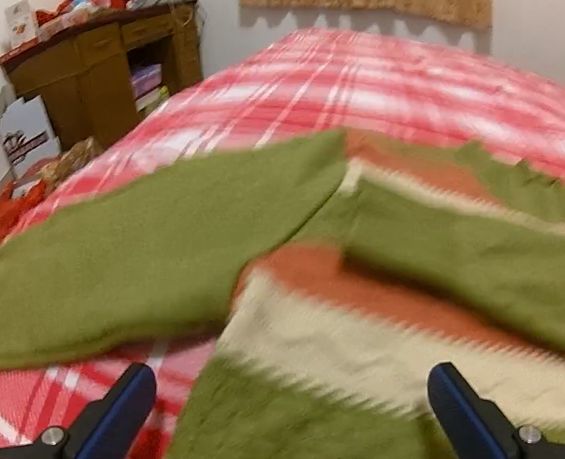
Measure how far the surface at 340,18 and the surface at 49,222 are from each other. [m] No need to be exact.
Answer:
2.07
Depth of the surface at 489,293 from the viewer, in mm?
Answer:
124
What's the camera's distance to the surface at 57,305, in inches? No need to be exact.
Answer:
5
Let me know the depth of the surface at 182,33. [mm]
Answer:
1700
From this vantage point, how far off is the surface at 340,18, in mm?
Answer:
1713
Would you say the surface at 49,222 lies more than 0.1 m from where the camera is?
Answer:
Yes.
